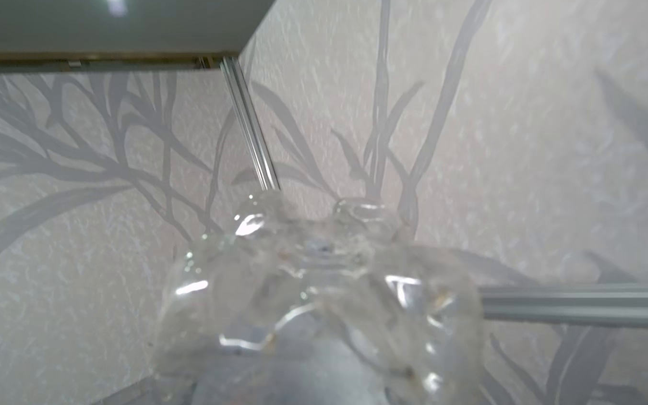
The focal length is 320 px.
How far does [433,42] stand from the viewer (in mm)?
441

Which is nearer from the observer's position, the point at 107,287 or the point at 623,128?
the point at 623,128

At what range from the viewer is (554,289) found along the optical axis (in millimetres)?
390

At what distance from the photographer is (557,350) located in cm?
41.9

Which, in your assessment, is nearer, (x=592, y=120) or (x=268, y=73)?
(x=592, y=120)

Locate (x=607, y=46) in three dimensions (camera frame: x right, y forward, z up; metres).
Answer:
(0.256, 0.336, 0.133)

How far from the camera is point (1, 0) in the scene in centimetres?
148.0

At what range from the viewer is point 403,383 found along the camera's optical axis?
0.204ft

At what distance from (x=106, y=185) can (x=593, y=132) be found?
689 mm

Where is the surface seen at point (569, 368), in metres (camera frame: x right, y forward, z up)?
(0.287, 0.414, -0.185)

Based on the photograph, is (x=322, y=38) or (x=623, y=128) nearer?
(x=623, y=128)

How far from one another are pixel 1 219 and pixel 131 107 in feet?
0.922

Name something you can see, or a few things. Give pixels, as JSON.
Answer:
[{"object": "bottle", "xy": [317, 324]}]

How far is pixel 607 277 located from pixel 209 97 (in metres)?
0.716

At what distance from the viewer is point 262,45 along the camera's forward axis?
2.224 feet

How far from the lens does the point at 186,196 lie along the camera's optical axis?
0.640 meters

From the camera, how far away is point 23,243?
0.461 m

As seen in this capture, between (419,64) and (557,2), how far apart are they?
14.8cm
